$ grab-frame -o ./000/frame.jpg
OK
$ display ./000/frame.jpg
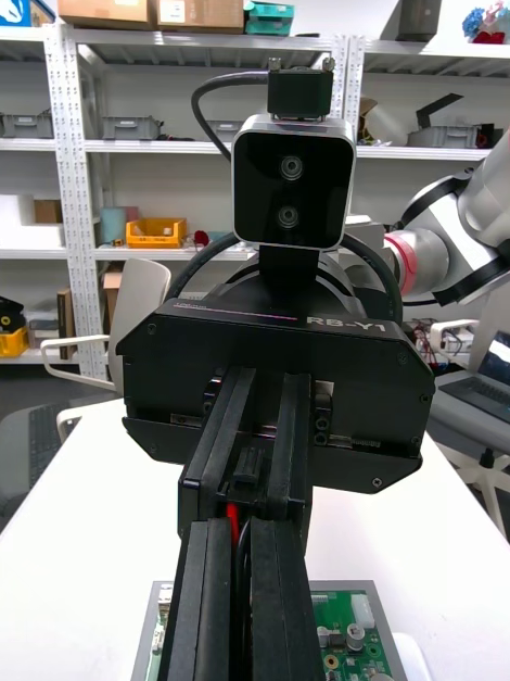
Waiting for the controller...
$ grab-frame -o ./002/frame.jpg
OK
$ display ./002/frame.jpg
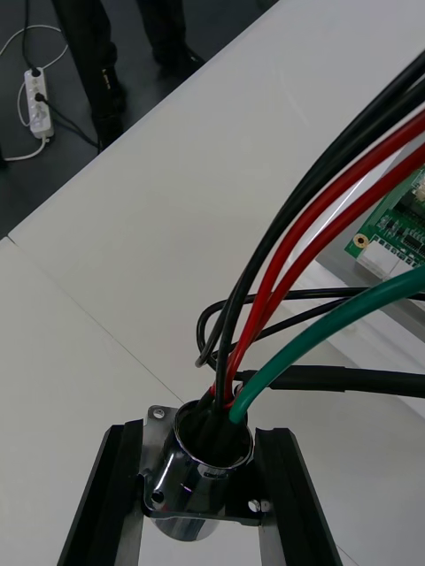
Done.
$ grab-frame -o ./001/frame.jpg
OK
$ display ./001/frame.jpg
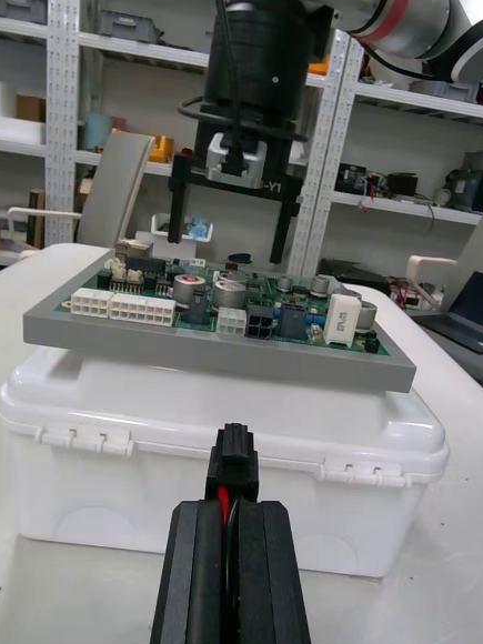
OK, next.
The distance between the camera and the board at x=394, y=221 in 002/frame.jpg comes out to 0.7 feet.
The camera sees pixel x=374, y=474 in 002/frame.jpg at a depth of 1.0 feet.
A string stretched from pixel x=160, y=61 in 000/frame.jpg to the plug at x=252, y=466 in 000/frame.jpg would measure 10.5 feet.
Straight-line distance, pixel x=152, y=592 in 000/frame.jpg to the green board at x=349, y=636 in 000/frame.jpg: 0.5 feet.
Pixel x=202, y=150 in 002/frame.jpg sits 1.4 feet from the camera.
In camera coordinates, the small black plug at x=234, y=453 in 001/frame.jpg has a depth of 0.4 feet.
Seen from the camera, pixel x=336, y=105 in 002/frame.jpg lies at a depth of 1.5 feet.
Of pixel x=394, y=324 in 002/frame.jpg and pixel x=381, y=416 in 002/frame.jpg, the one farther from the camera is pixel x=381, y=416 in 002/frame.jpg.
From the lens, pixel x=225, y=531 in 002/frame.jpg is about 1.0 feet away.
